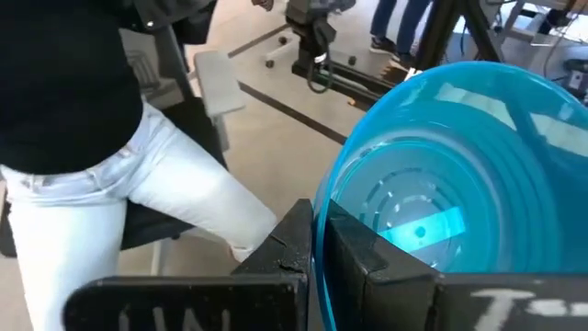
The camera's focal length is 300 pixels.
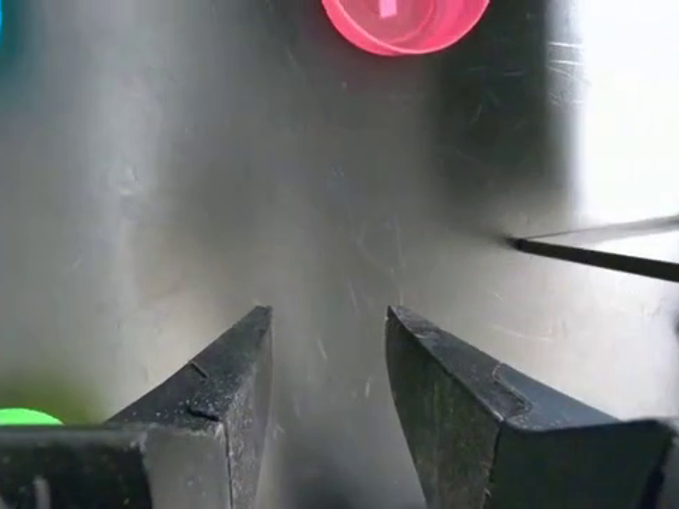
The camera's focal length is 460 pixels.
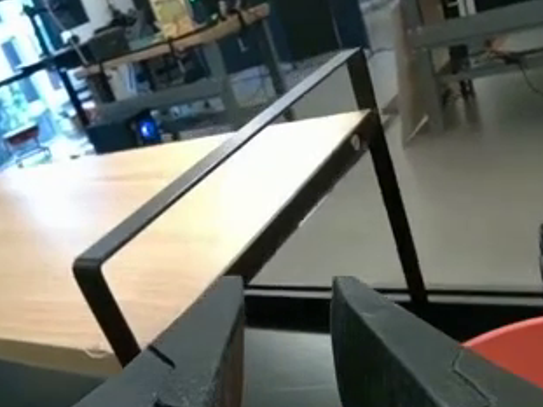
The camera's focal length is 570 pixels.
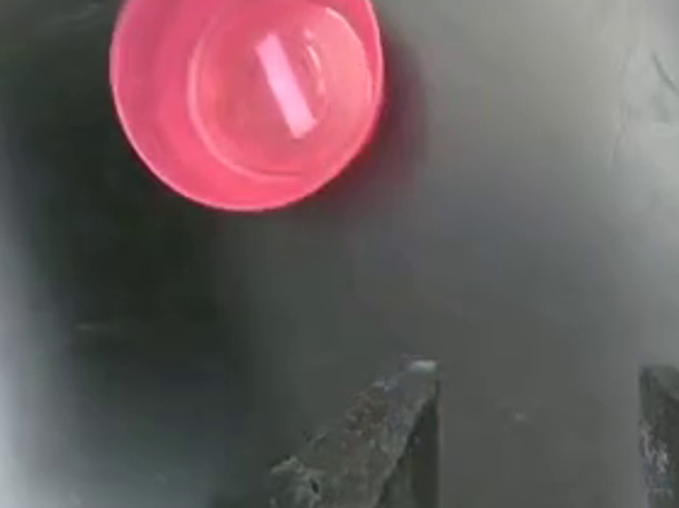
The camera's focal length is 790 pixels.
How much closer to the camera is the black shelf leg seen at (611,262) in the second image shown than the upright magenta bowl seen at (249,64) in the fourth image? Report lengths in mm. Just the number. 70
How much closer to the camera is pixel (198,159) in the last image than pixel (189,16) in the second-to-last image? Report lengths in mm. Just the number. 2080
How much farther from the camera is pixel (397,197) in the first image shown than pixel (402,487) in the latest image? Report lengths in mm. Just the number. 82
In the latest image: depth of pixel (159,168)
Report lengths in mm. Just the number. 350
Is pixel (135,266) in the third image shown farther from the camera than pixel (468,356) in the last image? No
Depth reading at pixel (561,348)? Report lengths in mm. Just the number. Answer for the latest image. 343
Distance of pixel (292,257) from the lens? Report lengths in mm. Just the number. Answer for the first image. 65
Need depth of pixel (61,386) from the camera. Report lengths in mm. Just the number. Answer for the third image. 402
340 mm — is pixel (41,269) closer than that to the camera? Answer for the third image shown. Yes
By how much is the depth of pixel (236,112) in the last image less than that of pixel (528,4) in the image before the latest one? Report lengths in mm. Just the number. 2139
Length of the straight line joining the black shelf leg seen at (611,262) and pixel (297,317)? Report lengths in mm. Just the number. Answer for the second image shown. 211
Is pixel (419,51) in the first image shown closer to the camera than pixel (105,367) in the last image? No
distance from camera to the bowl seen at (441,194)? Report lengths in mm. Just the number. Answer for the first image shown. 161
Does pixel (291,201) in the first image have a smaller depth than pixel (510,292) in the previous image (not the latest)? No
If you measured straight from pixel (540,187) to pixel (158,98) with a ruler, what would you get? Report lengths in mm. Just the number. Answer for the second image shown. 300
